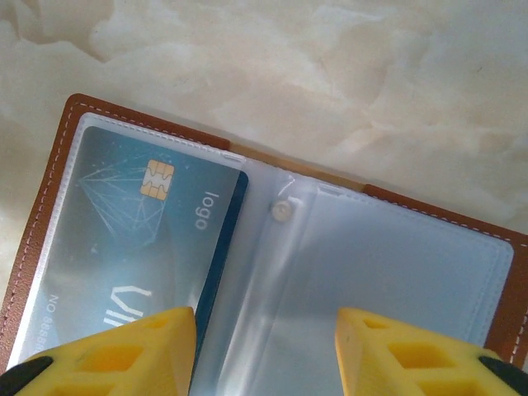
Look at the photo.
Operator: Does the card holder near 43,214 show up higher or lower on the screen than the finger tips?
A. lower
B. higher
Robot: B.
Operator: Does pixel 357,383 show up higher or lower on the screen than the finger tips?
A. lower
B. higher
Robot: A.
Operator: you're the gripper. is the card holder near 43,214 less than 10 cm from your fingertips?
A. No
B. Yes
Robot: B.
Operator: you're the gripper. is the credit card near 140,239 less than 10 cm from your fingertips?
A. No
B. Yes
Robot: B.
